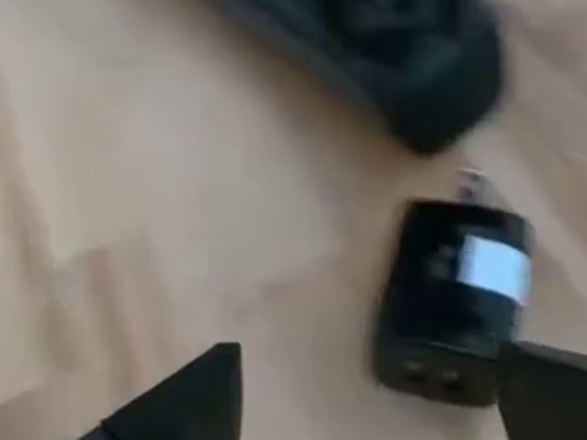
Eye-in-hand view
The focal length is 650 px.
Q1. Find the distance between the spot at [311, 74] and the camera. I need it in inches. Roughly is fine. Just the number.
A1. 9

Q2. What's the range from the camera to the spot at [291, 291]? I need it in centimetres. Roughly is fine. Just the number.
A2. 19

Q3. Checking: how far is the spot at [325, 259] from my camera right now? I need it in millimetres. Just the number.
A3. 190

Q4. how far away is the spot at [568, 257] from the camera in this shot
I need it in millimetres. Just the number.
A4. 177

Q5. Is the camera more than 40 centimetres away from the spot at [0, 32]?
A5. no

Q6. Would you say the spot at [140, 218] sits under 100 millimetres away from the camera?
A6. no

